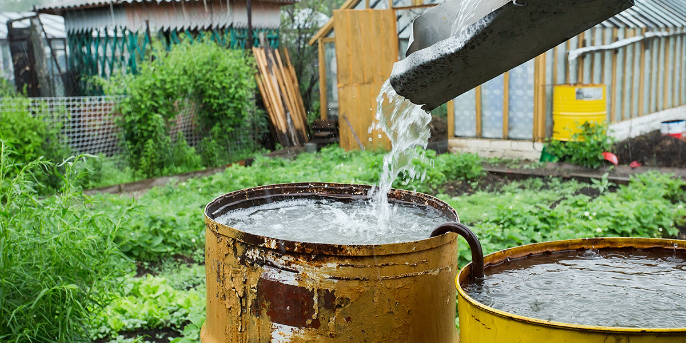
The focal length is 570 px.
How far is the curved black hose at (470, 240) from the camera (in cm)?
231.2
